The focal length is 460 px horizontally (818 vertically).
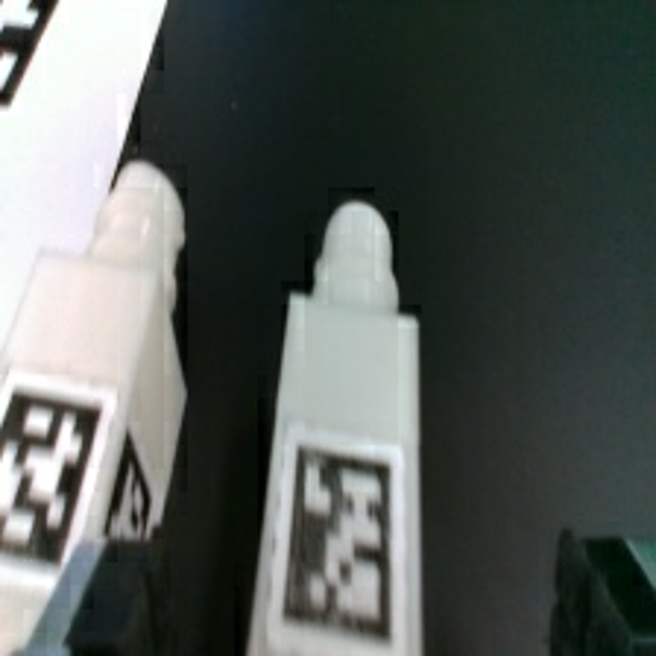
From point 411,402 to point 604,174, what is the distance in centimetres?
11.9

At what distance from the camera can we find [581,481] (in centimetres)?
12.9

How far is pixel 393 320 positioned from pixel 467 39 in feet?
0.40

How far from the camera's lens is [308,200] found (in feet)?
0.54

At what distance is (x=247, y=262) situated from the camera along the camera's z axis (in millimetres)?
153

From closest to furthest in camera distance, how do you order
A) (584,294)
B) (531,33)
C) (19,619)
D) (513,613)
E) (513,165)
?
1. (19,619)
2. (513,613)
3. (584,294)
4. (513,165)
5. (531,33)

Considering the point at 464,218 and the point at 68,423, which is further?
the point at 464,218

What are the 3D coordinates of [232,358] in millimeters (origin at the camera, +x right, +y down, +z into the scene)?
(-30, 6, 139)

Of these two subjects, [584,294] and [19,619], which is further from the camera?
[584,294]

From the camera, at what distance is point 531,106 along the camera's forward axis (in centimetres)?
18.8

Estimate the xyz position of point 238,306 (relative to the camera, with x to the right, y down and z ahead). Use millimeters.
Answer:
(-30, -3, 146)

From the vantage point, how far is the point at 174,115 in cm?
17.6

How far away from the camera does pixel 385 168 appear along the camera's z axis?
171mm

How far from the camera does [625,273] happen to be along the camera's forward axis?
15.8cm

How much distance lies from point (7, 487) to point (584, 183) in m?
0.18

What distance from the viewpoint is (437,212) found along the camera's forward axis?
164mm

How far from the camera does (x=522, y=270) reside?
0.513 ft

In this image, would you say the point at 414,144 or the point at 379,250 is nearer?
the point at 379,250

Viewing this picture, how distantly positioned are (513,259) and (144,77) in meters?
0.14

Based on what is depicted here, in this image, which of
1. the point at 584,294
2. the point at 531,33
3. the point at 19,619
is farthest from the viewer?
the point at 531,33

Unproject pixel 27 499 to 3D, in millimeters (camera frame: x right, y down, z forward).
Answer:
(-59, 19, 90)

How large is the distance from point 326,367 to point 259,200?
0.07m

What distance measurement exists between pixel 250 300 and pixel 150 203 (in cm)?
3.3
